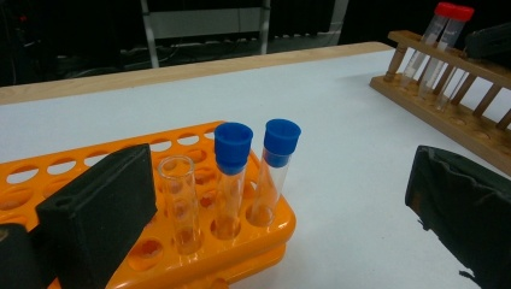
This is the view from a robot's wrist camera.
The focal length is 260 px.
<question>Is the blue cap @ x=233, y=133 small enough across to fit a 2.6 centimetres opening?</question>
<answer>Yep.</answer>
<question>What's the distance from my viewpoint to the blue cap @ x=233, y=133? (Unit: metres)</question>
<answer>0.114 metres.</answer>
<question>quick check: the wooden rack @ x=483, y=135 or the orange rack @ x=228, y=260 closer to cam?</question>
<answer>The orange rack.</answer>
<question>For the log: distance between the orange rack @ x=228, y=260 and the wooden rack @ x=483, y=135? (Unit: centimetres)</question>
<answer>34.0 centimetres.</answer>
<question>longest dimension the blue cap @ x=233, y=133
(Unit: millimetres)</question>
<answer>23 millimetres.</answer>
